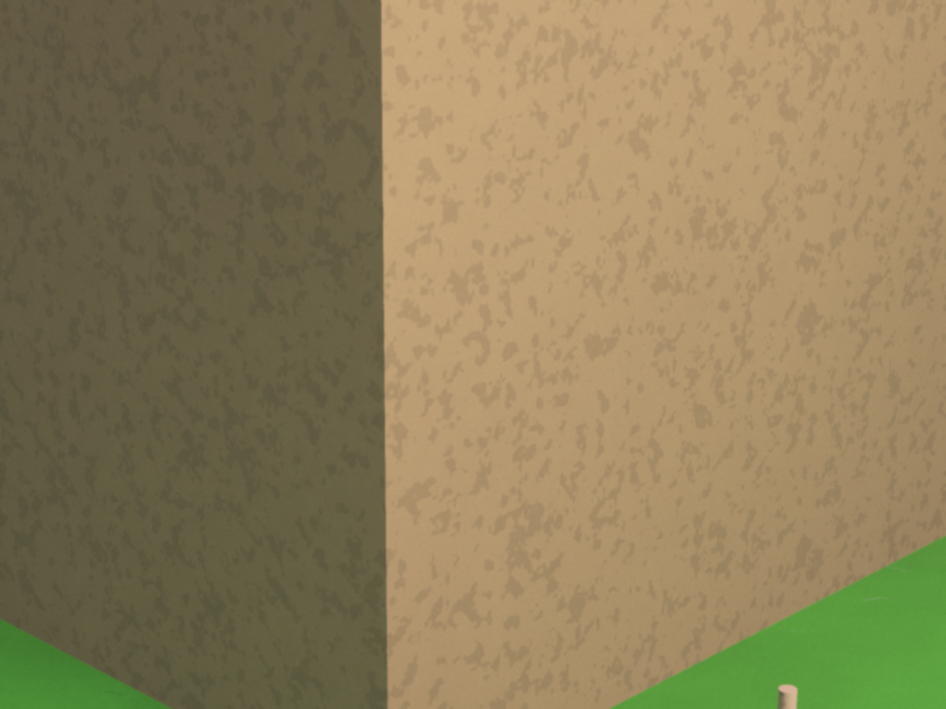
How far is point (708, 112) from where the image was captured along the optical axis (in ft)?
1.246

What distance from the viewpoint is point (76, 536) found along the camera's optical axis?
0.408 m

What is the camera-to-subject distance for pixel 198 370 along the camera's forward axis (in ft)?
1.198

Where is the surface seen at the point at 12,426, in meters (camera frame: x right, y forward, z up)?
(-0.100, 0.417, -0.016)

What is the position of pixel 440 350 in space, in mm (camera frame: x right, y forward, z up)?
(-6, 337, 1)

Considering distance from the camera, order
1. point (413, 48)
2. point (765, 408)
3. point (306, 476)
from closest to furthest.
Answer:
point (413, 48)
point (306, 476)
point (765, 408)

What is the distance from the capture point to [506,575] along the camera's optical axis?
0.363 m

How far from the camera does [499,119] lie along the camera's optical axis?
0.336 meters

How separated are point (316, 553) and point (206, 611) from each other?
40 mm

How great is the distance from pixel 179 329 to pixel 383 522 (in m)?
0.061

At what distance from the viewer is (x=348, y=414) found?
337mm

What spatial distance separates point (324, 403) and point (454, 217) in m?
0.041

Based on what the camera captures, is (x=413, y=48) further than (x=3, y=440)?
No

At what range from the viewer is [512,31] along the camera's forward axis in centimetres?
33.4

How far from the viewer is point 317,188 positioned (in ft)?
1.084

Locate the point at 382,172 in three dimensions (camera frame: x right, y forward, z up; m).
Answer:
(-0.015, 0.318, 0.030)

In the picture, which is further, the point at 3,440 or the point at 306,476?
the point at 3,440

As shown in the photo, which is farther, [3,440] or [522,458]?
[3,440]

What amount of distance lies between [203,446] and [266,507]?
0.020m

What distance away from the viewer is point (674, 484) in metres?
0.397

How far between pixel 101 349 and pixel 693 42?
0.133m

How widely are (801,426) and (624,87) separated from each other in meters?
0.106

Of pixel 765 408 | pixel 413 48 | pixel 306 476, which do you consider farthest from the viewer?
pixel 765 408
